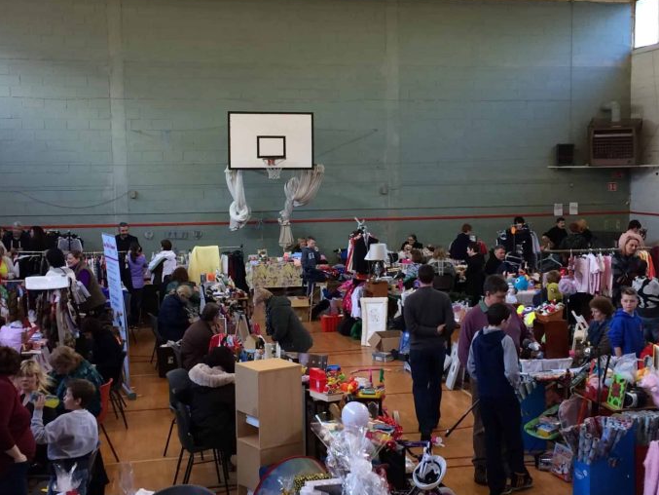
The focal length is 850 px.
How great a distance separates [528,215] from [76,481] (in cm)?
1420

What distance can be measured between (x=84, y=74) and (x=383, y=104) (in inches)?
225

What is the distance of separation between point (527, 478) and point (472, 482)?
443mm

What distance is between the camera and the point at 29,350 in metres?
7.77

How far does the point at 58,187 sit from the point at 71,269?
6.57 meters

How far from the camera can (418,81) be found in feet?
56.1

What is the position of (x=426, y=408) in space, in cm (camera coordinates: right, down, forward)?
(83, 137, 724)

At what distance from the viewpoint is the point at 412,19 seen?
1699 centimetres

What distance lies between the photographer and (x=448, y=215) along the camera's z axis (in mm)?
17440

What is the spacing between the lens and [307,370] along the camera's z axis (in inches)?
259

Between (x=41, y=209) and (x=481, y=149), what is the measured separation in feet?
28.5

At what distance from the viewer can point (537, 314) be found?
30.9 ft

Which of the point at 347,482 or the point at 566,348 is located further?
the point at 566,348

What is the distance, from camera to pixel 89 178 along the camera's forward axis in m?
15.9

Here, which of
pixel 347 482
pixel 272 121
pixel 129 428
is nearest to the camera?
pixel 347 482

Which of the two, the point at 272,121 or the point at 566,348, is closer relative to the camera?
the point at 566,348

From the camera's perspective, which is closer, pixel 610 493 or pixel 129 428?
pixel 610 493

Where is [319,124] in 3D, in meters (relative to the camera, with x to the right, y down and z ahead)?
(-0.19, -2.43, 16.78)

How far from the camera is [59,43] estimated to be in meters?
15.7

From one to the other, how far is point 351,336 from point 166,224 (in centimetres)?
550

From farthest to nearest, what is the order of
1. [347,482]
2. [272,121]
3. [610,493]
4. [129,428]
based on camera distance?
[272,121] > [129,428] > [610,493] > [347,482]

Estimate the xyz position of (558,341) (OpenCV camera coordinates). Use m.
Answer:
(2.45, 1.01, 9.04)

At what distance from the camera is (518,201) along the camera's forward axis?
17.7 m
